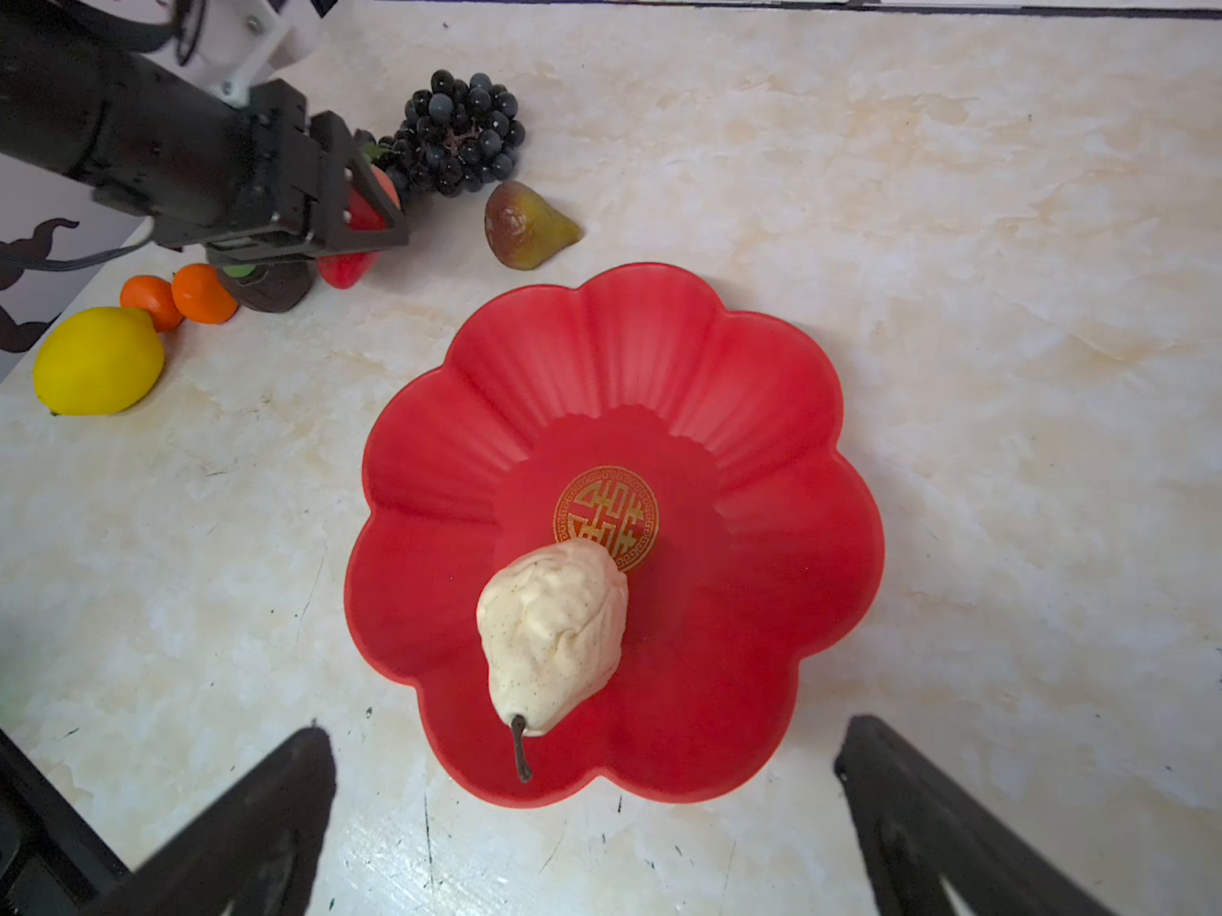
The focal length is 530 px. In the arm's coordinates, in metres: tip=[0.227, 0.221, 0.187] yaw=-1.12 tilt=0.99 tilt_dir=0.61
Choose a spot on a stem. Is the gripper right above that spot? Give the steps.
Stem: at (526, 774)
Spot straight below the gripper: (668, 764)
Gap right in the image ≈ -0.046 m
Gap up in the image ≈ -0.003 m
Image right, in the arm's axes = (cos(yaw), sin(yaw)) = (cos(-1.12), sin(-1.12)) = (0.436, -0.900)
Image up, in the arm's axes = (-sin(yaw), cos(yaw)) = (0.900, 0.436)
Move = gap right · image right + gap up · image up = -0.046 · (0.436, -0.900) + (-0.003) · (0.900, 0.436) = (-0.023, 0.040) m
Target = tip + move = (0.227, 0.221) + (-0.023, 0.040) = (0.204, 0.261) m
Length of the move = √((-0.023)² + 0.040²) = 0.046 m
Lined up (within 0.02 m)? 0.046 ≥ 0.02, so no
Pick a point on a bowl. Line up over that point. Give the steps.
Bowl: at (625, 414)
Spot straight below the gripper: (668, 764)
Gap right in the image ≈ -0.019 m
Gap up in the image ≈ 0.175 m
Image right, in the arm's axes = (cos(yaw), sin(yaw)) = (cos(-1.12), sin(-1.12)) = (0.436, -0.900)
Image up, in the arm's axes = (-sin(yaw), cos(yaw)) = (0.900, 0.436)
Move = gap right · image right + gap up · image up = -0.019 · (0.436, -0.900) + 0.175 · (0.900, 0.436) = (0.149, 0.093) m
Target = tip + move = (0.227, 0.221) + (0.149, 0.093) = (0.376, 0.314) m
Length of the move = √(0.149² + 0.093²) = 0.176 m
Already lined up (within 0.02 m)? 0.176 ≥ 0.02, so no
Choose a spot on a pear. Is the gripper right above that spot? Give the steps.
Pear: at (531, 230)
Spot straight below the gripper: (668, 764)
Gap right in the image ≈ -0.073 m
Gap up in the image ≈ 0.293 m
Image right, in the arm's axes = (cos(yaw), sin(yaw)) = (cos(-1.12), sin(-1.12)) = (0.436, -0.900)
Image up, in the arm's axes = (-sin(yaw), cos(yaw)) = (0.900, 0.436)
Move = gap right · image right + gap up · image up = -0.073 · (0.436, -0.900) + 0.293 · (0.900, 0.436) = (0.232, 0.193) m
Target = tip + move = (0.227, 0.221) + (0.232, 0.193) = (0.459, 0.414) m
Length of the move = √(0.232² + 0.193²) = 0.302 m
Lined up (within 0.02 m)? 0.302 ≥ 0.02, so no
